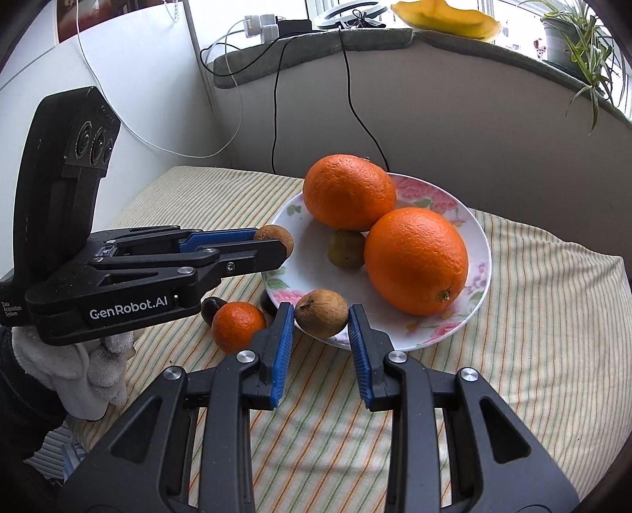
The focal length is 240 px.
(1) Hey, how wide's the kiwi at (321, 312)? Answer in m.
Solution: 0.026m.
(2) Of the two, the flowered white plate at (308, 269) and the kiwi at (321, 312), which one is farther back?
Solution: The flowered white plate.
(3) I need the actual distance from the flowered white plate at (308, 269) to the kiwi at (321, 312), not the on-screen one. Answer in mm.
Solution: 82mm.
